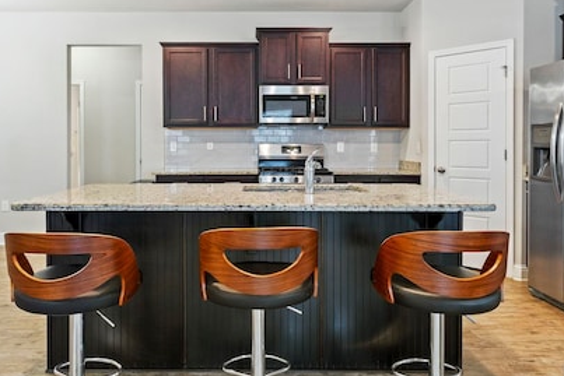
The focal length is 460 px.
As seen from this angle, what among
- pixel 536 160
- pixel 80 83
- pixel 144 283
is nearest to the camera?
pixel 144 283

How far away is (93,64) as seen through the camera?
258 inches

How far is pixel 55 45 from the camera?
506 cm

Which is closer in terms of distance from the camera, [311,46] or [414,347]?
[414,347]

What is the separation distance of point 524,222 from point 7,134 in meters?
5.44

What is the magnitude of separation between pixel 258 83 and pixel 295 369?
321 centimetres

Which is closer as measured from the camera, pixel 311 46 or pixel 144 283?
pixel 144 283

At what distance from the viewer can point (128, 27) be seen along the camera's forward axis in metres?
5.10

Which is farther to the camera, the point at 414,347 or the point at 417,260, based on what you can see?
the point at 414,347

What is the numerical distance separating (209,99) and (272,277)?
350 centimetres

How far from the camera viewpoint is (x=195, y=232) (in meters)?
2.30

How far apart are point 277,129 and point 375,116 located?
1101 millimetres

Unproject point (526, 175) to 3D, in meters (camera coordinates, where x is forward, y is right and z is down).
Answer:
(3.96, 2.05, -0.12)

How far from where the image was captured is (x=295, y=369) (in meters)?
2.42

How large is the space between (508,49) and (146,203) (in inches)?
138

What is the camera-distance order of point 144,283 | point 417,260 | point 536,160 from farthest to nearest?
1. point 536,160
2. point 144,283
3. point 417,260

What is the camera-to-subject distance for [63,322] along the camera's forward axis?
2.30 m

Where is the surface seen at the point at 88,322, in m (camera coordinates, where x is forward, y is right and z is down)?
(2.32, -0.98, 0.68)

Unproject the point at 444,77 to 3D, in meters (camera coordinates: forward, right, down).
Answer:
(4.39, 1.54, -1.06)

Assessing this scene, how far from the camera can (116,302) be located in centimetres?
174

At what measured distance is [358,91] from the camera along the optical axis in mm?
4933

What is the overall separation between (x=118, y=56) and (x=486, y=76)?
16.4 feet

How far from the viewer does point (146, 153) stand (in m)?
5.16
